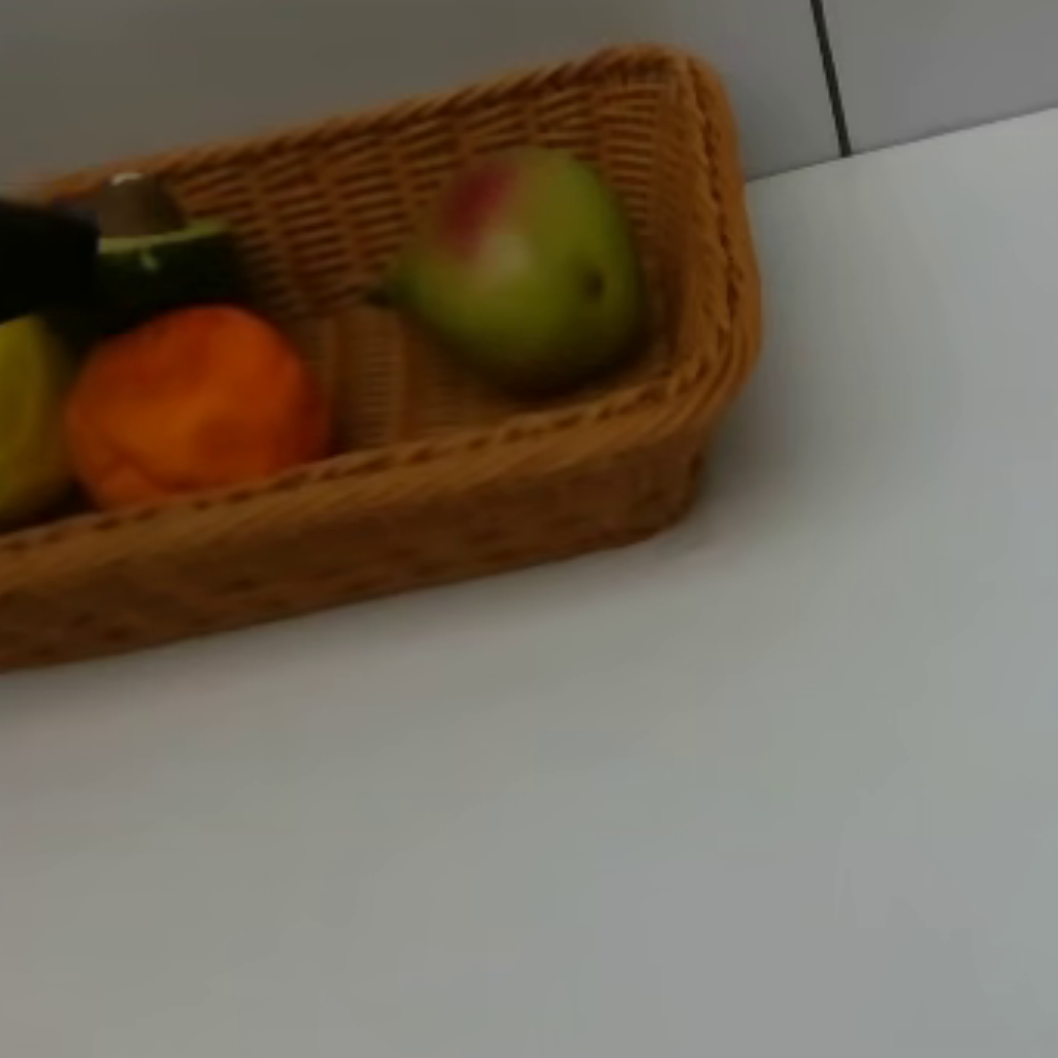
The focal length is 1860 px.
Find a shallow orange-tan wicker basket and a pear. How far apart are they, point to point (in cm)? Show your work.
Shallow orange-tan wicker basket: pixel (456, 481), depth ≈ 49.4 cm
Pear: pixel (524, 276), depth ≈ 54.7 cm
Difference across the image ≈ 6.7 cm
Depth difference = 54.7 - 49.4 = 5.3 cm
Distance = √(difference across the image² + depth difference²) = √(6.7² + 5.3²) = 8.5 cm
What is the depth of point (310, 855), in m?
0.50
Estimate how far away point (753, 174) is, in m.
0.66
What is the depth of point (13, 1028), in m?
0.48
